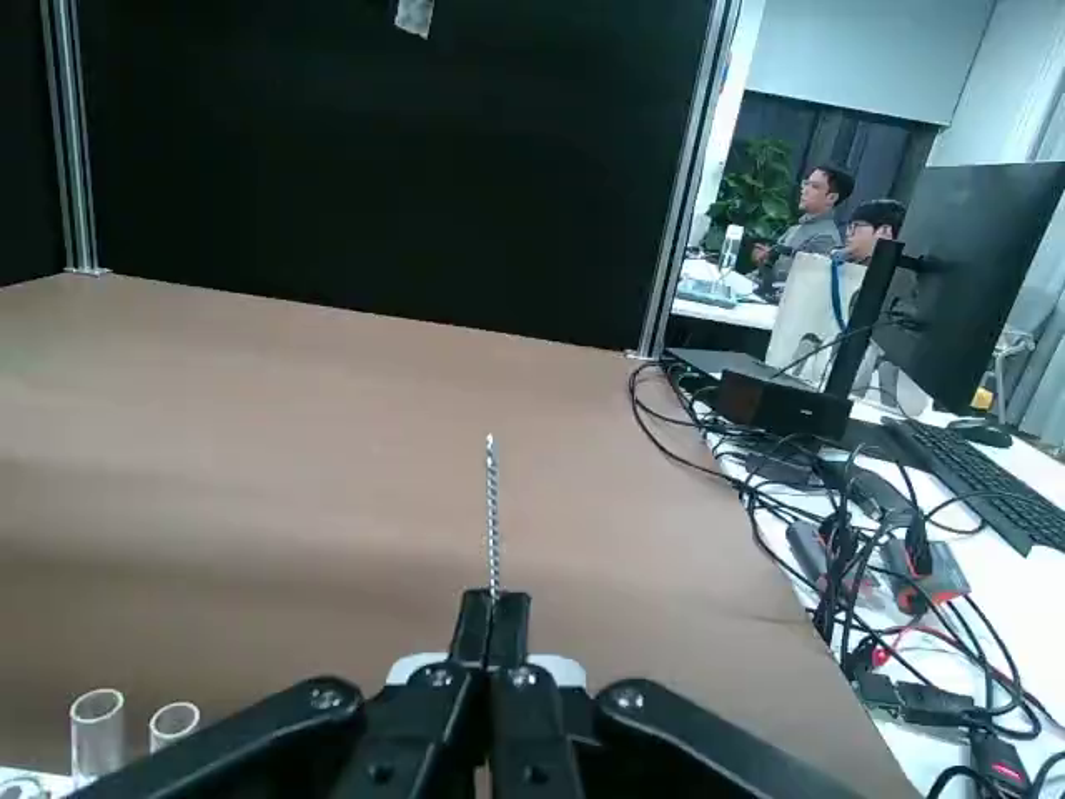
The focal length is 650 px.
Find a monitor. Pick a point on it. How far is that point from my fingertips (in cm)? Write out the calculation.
Where the fingertips would meet: at (499, 628), depth ≈ 15.6 cm
Monitor: at (977, 220), depth ≈ 86.9 cm
Forward = object depth - fingertip depth = 86.9 - 15.6 = 71.3 cm
Right of the fingertips ≈ 61.1 cm
Down from the fingertips ≈ -30.2 cm
Total distance = sqrt(forward^2 + right^2 + down^2) = sqrt(71.3^2 + 61.1^2 + (-30.2)^2) = 98.6 cm
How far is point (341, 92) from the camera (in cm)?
117.3
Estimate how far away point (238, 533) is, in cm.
57.0
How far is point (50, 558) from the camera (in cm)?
49.9
